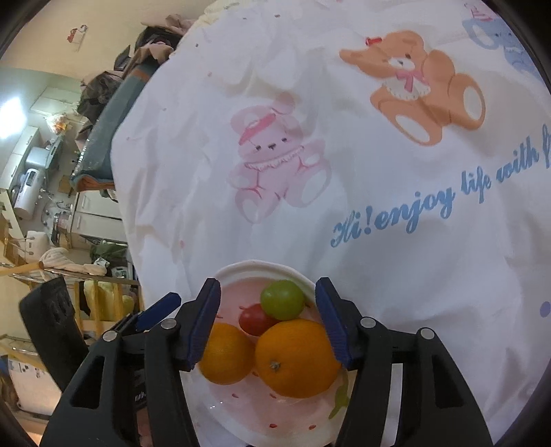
[INFO] estimated depth of pixel (349,86) (centimeters): 14.0
[INFO] pixel (313,265)/pixel (246,67) farther from lens: pixel (246,67)
[INFO] pixel (293,288) depth value (centimeters): 14.9
[INFO] depth reading for pixel (244,303) (centimeters): 19.5
[INFO] nearer the camera, pixel (185,155) or pixel (296,384): pixel (296,384)
[INFO] distance between pixel (313,265) and pixel (349,86) (centimeters): 15.3
